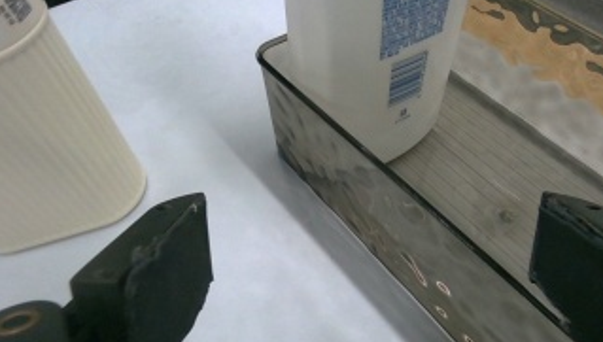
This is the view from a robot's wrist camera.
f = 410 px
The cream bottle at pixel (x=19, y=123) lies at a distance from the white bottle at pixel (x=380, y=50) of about six inches.
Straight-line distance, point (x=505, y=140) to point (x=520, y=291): six inches.
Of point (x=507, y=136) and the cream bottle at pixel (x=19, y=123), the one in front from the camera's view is the cream bottle at pixel (x=19, y=123).
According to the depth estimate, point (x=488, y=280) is five inches from the camera.
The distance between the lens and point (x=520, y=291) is five inches.
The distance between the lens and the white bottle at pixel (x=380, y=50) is seven inches.
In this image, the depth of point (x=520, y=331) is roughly five inches.
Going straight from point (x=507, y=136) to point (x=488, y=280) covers six inches.
